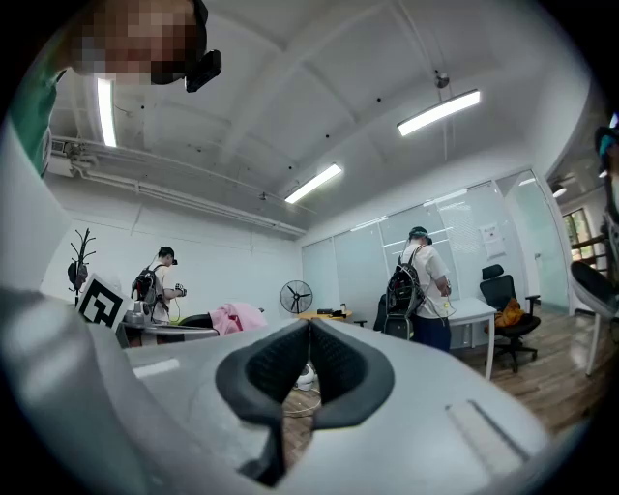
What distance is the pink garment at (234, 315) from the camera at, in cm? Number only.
33.2
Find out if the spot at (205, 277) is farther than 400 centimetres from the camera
no
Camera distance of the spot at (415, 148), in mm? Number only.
2373
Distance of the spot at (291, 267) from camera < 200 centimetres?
no
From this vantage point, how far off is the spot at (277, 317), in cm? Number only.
361.8
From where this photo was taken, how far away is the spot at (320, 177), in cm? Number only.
235.8
